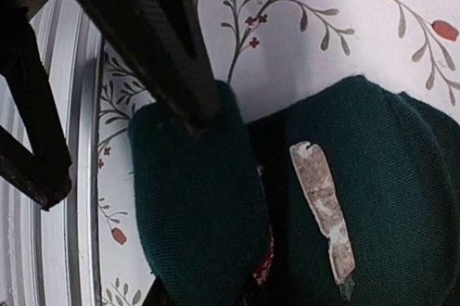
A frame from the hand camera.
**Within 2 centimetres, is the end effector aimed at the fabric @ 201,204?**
No

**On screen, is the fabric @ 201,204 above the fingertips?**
Yes

